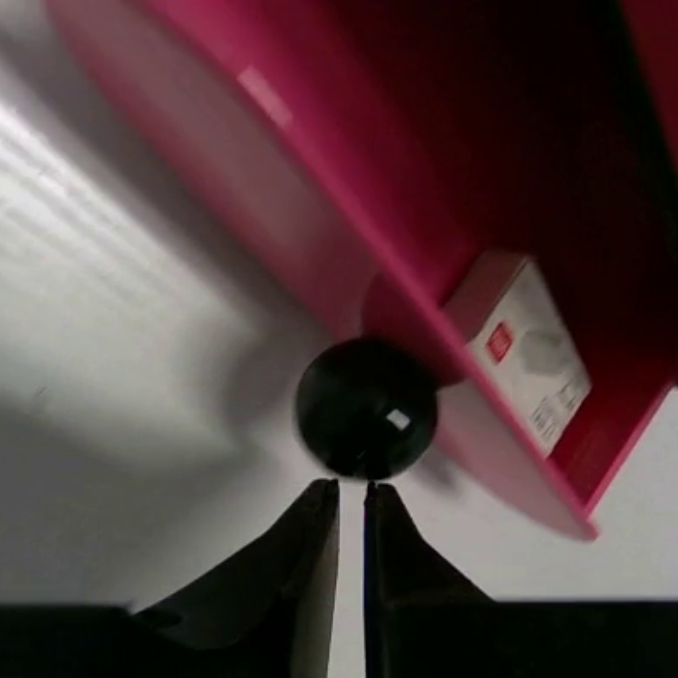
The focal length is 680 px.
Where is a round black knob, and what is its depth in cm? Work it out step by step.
Location: (366, 401)
Edge pixels: (317, 359), (417, 459)
Apparent size = √((417 - 317)² + (459 - 359)²) = 141 px
Real size ≈ 2.9 cm
Distance from the camera = focal length · real size / apparent size = 680 · 2.9 / 141 = 14.0 cm
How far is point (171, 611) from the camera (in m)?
0.078
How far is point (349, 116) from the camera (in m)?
0.150
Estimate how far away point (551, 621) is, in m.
0.034
